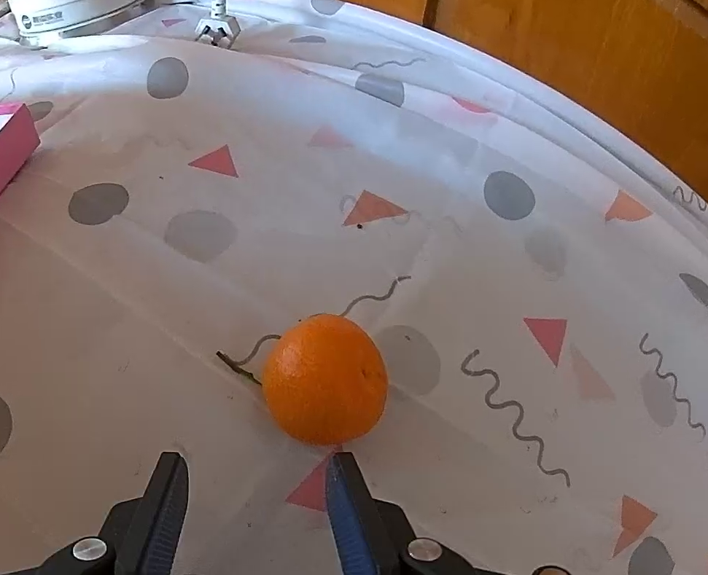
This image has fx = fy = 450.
The loose orange located at [328, 380] lies at roughly 5.0 in from the camera.
The vector from the loose orange located at [328, 380] to the table located at [484, 288] has a length of 4.2 in.
Taking depth into account, the spot at [302, 16] and the spot at [78, 208] are 11.1 in apart.
Straight-line distance, the spot at [395, 122] to the spot at [259, 232]: 4.4 in.
The distance between the camera and the spot at [187, 253] comes out to 7.1 in.
